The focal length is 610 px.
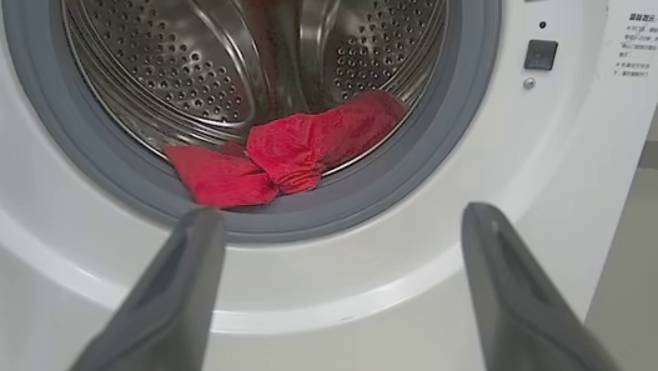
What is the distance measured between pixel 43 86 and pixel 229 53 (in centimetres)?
36.5

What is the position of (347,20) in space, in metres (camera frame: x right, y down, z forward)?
(0.024, -0.198, 0.722)

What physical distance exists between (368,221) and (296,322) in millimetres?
103

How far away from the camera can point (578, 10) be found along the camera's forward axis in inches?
16.16

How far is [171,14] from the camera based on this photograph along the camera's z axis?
0.70 meters

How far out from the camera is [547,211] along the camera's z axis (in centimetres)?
47.4

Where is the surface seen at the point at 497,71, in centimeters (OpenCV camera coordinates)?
(12.3, -8.1, 43.3)

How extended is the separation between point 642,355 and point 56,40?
0.79 m

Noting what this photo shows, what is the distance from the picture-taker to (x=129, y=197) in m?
0.45

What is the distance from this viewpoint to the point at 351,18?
28.35 inches

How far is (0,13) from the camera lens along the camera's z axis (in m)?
0.38

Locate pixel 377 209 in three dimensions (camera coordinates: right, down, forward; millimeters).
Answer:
(39, 19, 478)

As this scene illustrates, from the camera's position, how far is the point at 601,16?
40.0cm

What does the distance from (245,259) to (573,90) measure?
0.28 metres

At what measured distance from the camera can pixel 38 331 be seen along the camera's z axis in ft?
1.58

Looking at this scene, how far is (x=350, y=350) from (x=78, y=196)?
0.823ft

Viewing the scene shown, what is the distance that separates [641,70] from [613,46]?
0.099 ft

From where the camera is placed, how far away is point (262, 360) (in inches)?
20.41
